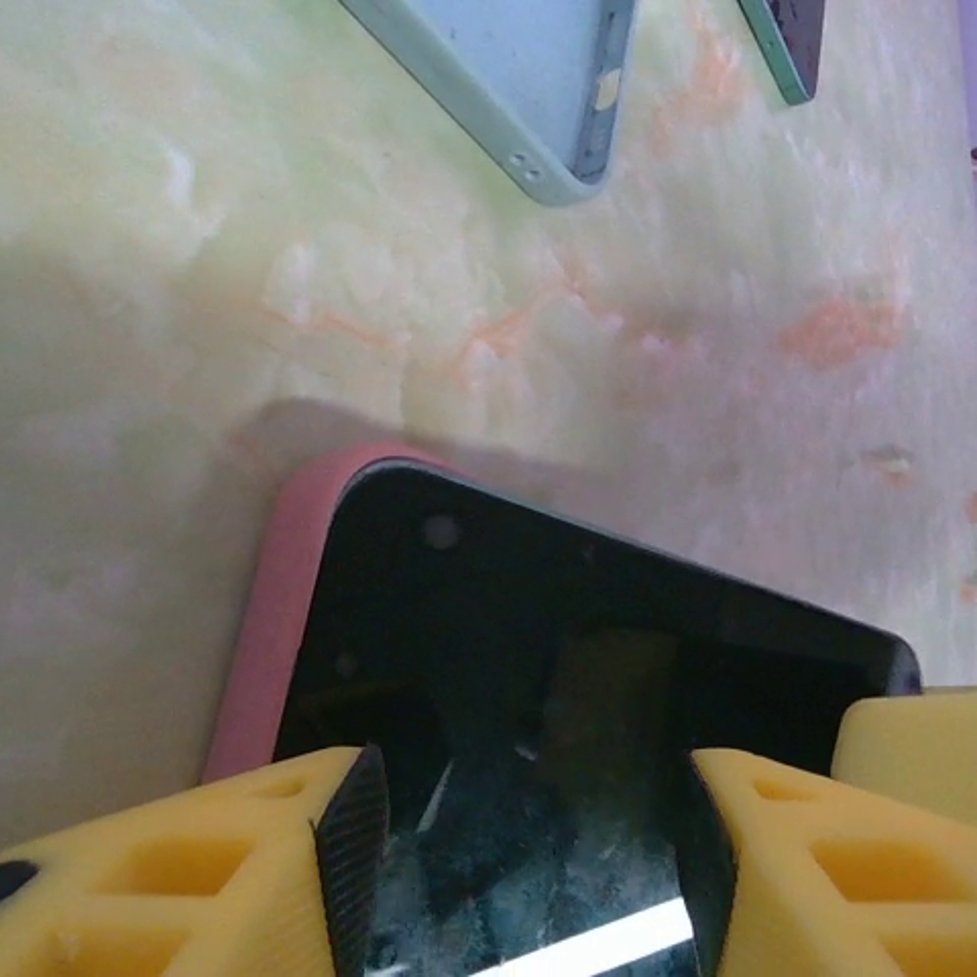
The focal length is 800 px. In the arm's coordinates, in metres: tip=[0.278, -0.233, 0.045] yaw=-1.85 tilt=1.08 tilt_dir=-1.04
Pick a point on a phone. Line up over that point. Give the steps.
Phone: at (802, 31)
Where the gripper would land: (408, 723)
Error right in the image: about 0.179 m
Error up in the image: about 0.226 m
Image right, in the arm's axes = (cos(yaw), sin(yaw)) = (cos(-1.85), sin(-1.85)) = (-0.276, -0.961)
Image up, in the arm's axes = (-sin(yaw), cos(yaw)) = (0.961, -0.276)
Move = error right * image right + error up * image up = 0.179 * (-0.276, -0.961) + 0.226 * (0.961, -0.276) = (0.168, -0.234) m
New position = tip + move = (0.278, -0.233) + (0.168, -0.234) = (0.446, -0.467) m
Distance to move = sqrt(0.168^2 + (-0.234)^2) = 0.288 m
Already lined up (within 0.02 m)? 0.288 >= 0.02, so no
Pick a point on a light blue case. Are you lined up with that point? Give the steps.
Light blue case: at (528, 72)
Where the gripper would land: (408, 723)
Error right in the image: about 0.032 m
Error up in the image: about 0.121 m
Image right, in the arm's axes = (cos(yaw), sin(yaw)) = (cos(-1.85), sin(-1.85)) = (-0.276, -0.961)
Image up, in the arm's axes = (-sin(yaw), cos(yaw)) = (0.961, -0.276)
Move = error right * image right + error up * image up = 0.032 * (-0.276, -0.961) + 0.121 * (0.961, -0.276) = (0.107, -0.064) m
New position = tip + move = (0.278, -0.233) + (0.107, -0.064) = (0.385, -0.297) m
Distance to move = sqrt(0.107^2 + (-0.064)^2) = 0.125 m
Lined up (within 0.02 m)? 0.125 >= 0.02, so no
